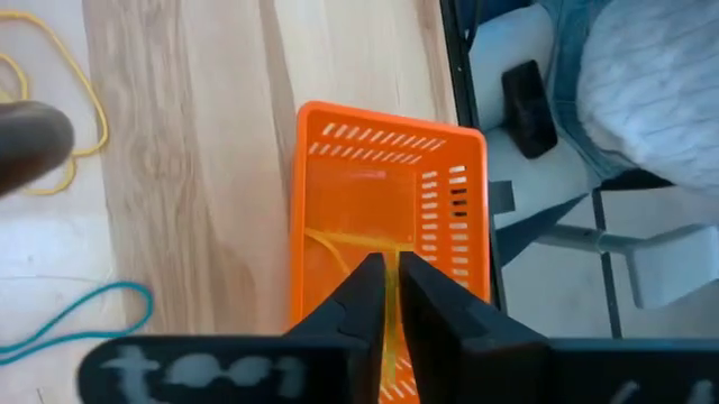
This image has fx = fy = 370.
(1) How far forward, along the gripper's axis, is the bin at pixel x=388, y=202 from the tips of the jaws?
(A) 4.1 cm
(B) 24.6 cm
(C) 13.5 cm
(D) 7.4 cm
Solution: (C) 13.5 cm
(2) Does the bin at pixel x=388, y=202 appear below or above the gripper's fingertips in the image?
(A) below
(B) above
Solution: (B) above
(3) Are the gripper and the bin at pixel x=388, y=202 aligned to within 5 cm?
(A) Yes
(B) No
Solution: (A) Yes
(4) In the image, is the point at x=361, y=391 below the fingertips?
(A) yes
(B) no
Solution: (A) yes
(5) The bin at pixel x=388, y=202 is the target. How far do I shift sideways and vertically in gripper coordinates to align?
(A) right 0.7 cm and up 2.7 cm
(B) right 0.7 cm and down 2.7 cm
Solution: (B) right 0.7 cm and down 2.7 cm
